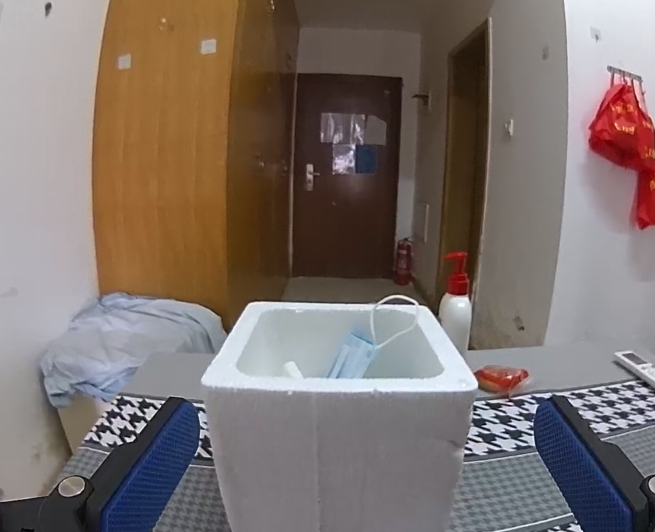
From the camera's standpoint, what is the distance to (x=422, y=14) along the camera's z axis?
3.08m

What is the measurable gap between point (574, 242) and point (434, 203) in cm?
188.2

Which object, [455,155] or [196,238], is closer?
[196,238]

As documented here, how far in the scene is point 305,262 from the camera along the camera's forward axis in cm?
410.8

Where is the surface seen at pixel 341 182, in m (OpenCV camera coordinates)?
(0.133, -0.823, 3.943)

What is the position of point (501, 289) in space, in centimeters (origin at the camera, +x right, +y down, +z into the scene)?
(88.1, 11.8, 193.1)

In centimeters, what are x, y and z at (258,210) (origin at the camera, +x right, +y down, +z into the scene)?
(-38.3, -30.6, 221.5)

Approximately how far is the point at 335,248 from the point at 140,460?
4.01 m

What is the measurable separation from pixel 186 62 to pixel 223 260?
778 millimetres

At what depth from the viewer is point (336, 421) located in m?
0.24

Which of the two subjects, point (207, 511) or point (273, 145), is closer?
point (207, 511)

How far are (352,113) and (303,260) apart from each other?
1.55 metres

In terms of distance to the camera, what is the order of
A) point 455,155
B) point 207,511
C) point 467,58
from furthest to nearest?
point 455,155 > point 467,58 > point 207,511

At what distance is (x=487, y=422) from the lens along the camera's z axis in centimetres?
45.3

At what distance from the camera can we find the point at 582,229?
4.479 ft

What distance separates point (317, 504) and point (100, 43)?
1.77 m

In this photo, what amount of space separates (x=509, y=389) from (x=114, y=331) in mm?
1264

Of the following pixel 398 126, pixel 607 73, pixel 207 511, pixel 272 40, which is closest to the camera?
pixel 207 511

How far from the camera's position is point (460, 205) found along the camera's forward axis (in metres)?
2.84

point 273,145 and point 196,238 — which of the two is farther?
point 273,145

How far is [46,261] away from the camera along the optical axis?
1.15m

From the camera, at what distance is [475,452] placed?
1.300ft

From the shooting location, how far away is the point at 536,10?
1.39 meters
